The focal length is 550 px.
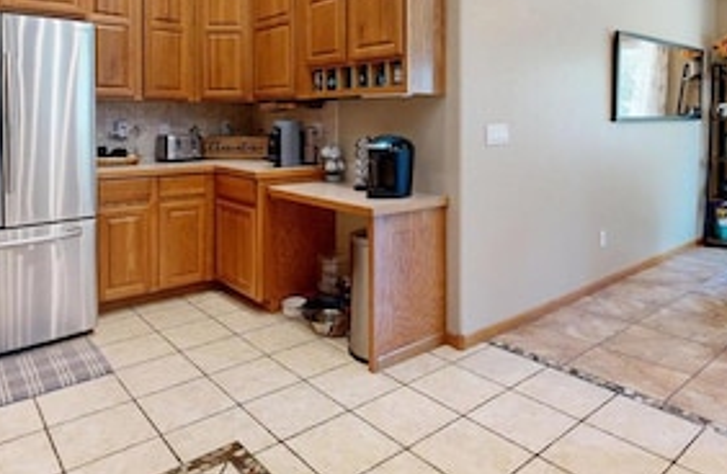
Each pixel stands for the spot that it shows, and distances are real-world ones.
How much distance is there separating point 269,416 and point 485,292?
1.40m

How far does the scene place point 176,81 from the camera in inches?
155

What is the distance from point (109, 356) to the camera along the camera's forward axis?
2964 mm

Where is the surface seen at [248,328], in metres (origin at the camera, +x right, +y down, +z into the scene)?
(-0.70, 0.53, 3.36)

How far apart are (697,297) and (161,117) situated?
415 cm

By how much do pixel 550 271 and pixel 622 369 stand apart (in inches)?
34.4

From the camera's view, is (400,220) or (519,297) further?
(519,297)

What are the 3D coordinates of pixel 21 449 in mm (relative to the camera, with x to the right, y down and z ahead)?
(-1296, 789, 2139)

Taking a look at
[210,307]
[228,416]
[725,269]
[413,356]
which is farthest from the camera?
[725,269]

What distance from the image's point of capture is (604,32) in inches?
157

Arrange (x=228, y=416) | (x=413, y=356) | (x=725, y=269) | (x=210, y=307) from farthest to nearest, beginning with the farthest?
(x=725, y=269)
(x=210, y=307)
(x=413, y=356)
(x=228, y=416)

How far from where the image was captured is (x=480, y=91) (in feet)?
9.79

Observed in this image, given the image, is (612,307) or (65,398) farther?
(612,307)

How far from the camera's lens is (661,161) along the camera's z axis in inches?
193

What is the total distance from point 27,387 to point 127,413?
0.60 metres

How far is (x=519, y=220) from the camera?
333cm

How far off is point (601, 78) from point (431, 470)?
318 centimetres

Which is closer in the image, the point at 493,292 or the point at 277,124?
the point at 493,292

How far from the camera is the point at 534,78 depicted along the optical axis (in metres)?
3.35

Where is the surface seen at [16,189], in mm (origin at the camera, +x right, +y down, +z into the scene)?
(-1815, -264, 2833)

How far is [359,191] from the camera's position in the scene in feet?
10.6

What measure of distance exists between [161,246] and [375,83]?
71.2 inches

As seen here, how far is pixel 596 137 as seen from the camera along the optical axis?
13.1 ft
